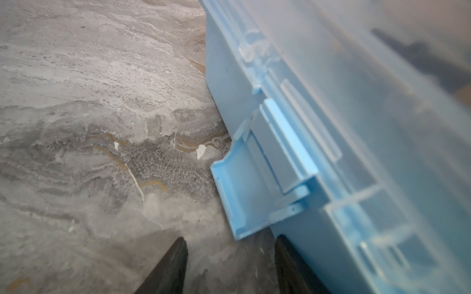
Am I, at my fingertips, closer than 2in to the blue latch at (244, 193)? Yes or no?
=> yes
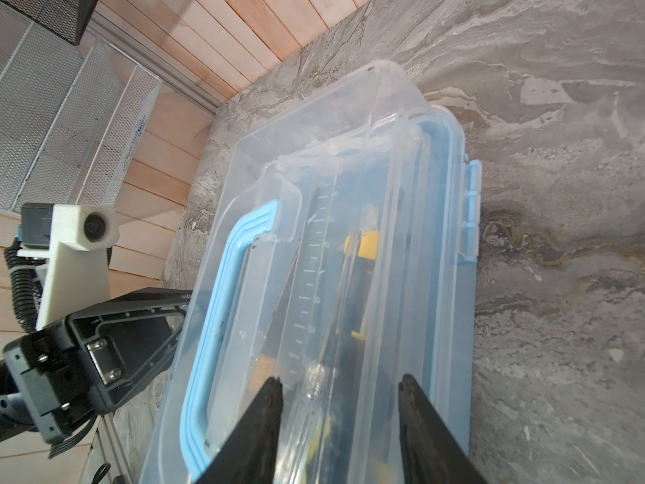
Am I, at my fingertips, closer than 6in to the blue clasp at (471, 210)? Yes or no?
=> yes
